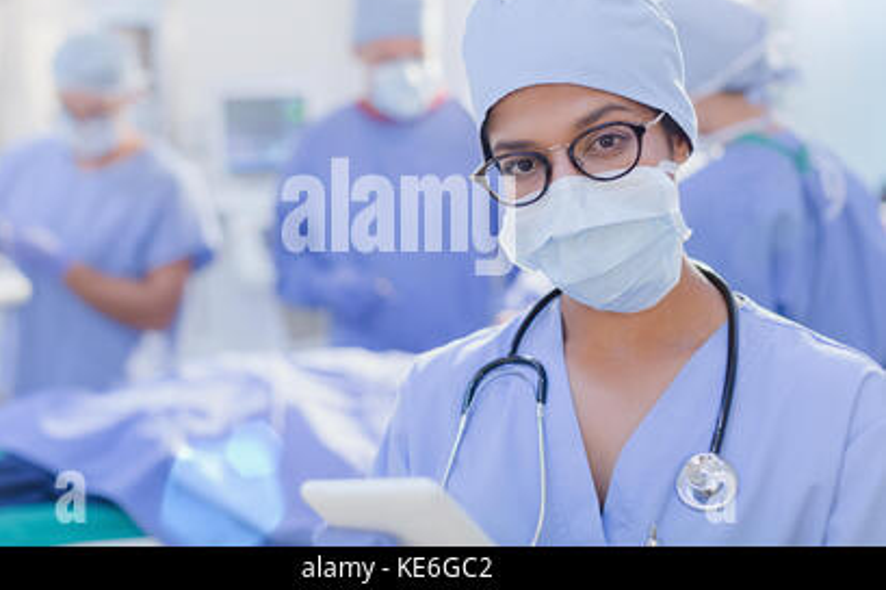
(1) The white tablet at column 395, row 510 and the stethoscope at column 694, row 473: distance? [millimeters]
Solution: 252 millimeters
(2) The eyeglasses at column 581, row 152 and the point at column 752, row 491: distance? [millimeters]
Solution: 283 millimeters
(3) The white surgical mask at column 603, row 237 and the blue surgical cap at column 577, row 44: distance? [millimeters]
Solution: 149 millimeters
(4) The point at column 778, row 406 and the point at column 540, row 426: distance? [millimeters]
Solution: 184 millimeters
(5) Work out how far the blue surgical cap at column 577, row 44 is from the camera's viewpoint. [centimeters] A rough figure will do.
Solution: 111 centimeters
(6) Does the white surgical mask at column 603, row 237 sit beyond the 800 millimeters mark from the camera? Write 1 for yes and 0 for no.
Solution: 1
